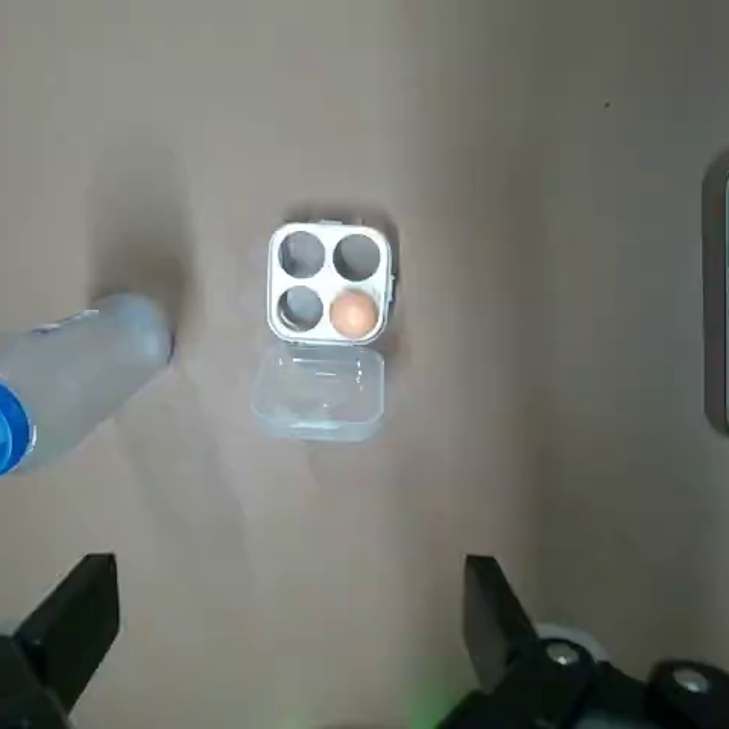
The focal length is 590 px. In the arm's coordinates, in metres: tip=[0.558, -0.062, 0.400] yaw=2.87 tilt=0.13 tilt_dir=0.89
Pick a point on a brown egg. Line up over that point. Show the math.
Brown egg: pixel (351, 310)
Spot straight below the gripper: (344, 330)
Error right in the picture ≈ 0.006 m
Error up in the picture ≈ 0.017 m
Picture right, in the arm's axes = (cos(yaw), sin(yaw)) = (cos(2.87), sin(2.87)) = (-0.963, 0.268)
Picture up, in the arm's axes = (-sin(yaw), cos(yaw)) = (-0.268, -0.963)
Move = error right · picture right + error up · picture up = 0.006 · (-0.963, 0.268) + 0.017 · (-0.268, -0.963) = (-0.010, -0.015) m
Goal = tip + move = (0.558, -0.062) + (-0.010, -0.015) = (0.548, -0.077) m
Length of the move = √((-0.010)² + (-0.015)²) = 0.018 m
Lined up before moving (within 0.02 m)? 0.018 < 0.02, so yes
